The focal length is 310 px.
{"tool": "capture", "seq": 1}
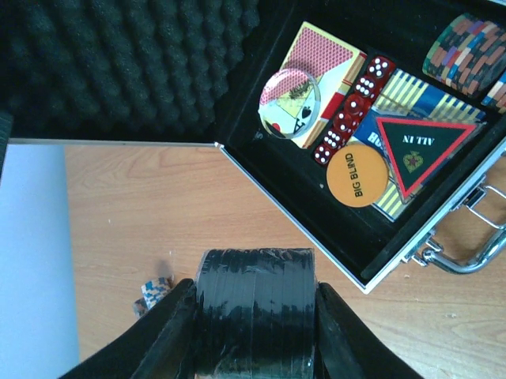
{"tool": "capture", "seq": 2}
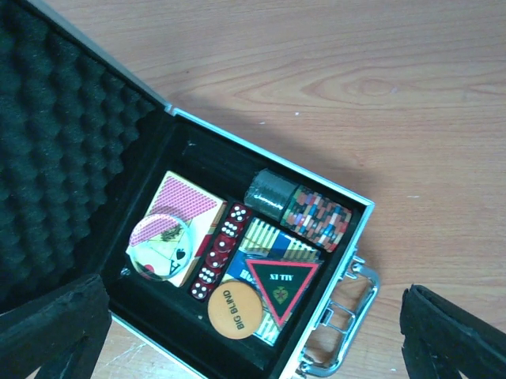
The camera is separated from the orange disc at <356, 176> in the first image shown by 9.4 in.
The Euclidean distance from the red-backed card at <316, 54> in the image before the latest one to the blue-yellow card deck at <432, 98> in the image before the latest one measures 3.9 in.
